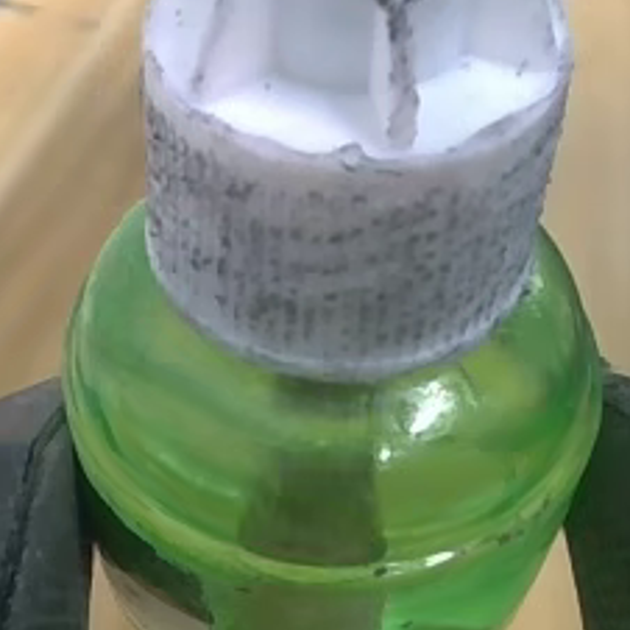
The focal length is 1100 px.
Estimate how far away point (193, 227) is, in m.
0.064
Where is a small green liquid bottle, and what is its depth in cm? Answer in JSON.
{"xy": [324, 547], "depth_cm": 7.1}
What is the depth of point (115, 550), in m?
0.082
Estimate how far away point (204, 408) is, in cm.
7.1
